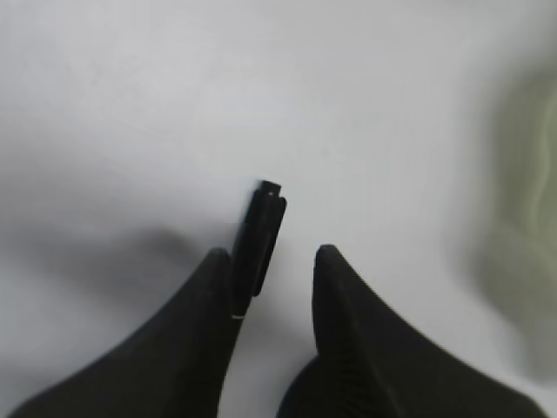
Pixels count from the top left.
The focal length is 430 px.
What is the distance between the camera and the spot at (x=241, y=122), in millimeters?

155 millimeters.

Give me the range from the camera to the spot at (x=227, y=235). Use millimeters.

157 millimeters.

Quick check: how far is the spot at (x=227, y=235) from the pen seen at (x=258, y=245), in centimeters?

1.3 centimeters.

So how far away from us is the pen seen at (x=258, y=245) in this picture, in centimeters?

15.3 centimeters.

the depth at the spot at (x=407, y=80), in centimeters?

17.4 centimeters.

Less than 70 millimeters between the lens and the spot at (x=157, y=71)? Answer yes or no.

No.

